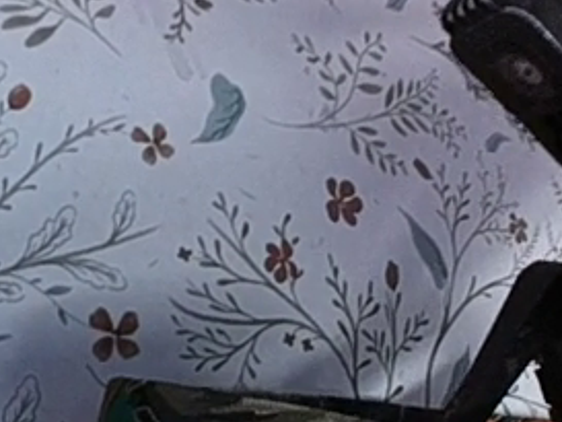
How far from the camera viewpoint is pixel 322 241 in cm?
21.5

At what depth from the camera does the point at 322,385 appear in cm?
19.7

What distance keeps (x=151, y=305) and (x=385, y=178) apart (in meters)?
0.11

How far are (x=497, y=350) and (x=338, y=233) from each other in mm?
64

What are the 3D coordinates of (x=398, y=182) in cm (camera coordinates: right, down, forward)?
(4.2, -1.1, 24.8)

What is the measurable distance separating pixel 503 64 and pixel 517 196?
0.500 feet

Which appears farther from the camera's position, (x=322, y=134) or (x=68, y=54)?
(x=322, y=134)

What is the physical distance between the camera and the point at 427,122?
272 mm

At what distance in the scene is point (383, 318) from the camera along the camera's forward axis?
222 mm

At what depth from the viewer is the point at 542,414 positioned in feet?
0.87

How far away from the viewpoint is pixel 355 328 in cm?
21.3

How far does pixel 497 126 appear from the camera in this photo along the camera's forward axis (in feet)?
1.01

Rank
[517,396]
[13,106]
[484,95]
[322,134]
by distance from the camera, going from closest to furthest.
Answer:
[13,106]
[322,134]
[517,396]
[484,95]

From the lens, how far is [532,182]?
31.3cm

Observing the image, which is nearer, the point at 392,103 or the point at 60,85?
the point at 60,85

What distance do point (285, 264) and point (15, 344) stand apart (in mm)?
84

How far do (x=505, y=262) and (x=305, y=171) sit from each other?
10.6cm

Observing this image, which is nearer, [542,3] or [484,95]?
[542,3]

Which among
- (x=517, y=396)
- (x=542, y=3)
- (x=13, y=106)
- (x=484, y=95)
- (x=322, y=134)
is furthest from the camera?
(x=484, y=95)

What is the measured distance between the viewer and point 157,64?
19.9cm

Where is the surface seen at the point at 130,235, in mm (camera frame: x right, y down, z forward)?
(-38, 6, 175)

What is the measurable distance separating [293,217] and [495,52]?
81mm

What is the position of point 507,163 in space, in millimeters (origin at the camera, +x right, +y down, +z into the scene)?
(100, -22, 302)
